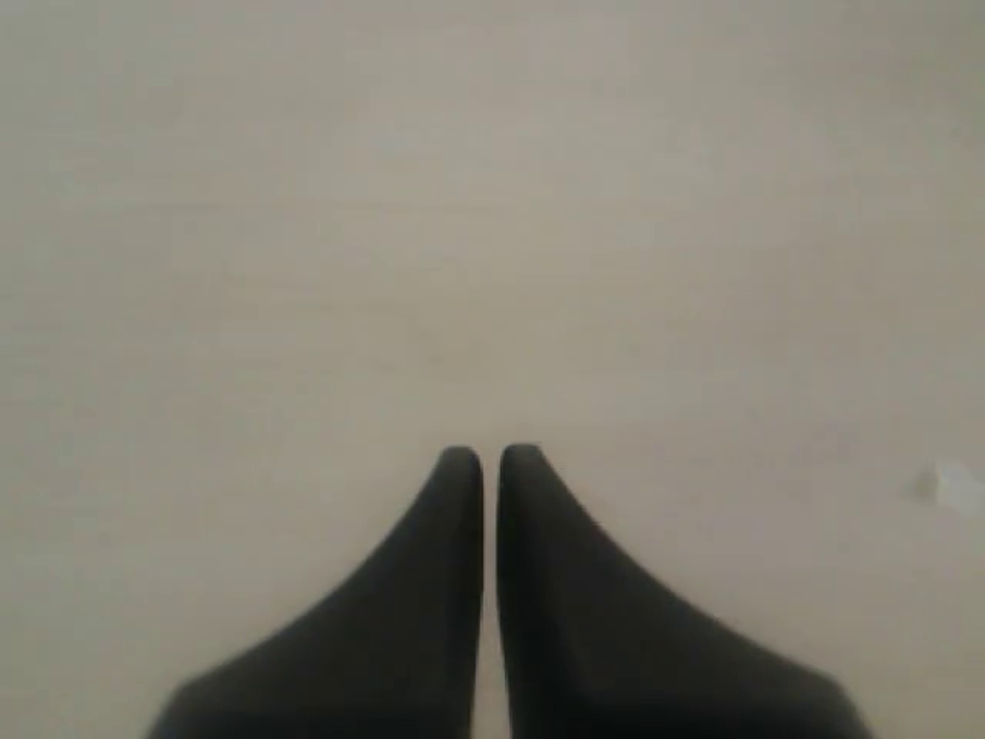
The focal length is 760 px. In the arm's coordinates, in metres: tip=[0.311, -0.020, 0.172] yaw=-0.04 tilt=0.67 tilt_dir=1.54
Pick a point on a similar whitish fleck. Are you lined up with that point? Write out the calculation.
Similar whitish fleck: at (945, 482)
Going straight down, the gripper lands at: (498, 561)
Offset right in the picture ≈ 0.176 m
Offset up in the picture ≈ 0.030 m
Picture right, in the arm's axes = (cos(yaw), sin(yaw)) = (cos(-0.04), sin(-0.04)) = (0.999, -0.040)
Picture up, in the arm's axes = (-sin(yaw), cos(yaw)) = (0.040, 0.999)
Move = offset right × picture right + offset up × picture up = 0.176 × (0.999, -0.040) + 0.030 × (0.040, 0.999) = (0.177, 0.023) m
Target = tip + move = (0.311, -0.020) + (0.177, 0.023) = (0.488, 0.003) m
Length of the move = √(0.177² + 0.023²) = 0.178 m
Lined up (within 0.02 m)? 0.178 ≥ 0.02, so no
